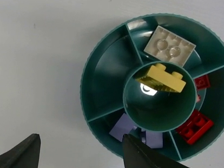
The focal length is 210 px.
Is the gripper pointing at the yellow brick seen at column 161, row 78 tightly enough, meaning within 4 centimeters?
No
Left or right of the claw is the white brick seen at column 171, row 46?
Right
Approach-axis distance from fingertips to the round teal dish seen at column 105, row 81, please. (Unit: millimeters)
~131 millimeters
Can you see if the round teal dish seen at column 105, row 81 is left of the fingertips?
No
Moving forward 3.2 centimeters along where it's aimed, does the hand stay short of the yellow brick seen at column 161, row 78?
Yes
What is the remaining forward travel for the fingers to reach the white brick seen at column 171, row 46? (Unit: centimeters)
~12.8 centimeters
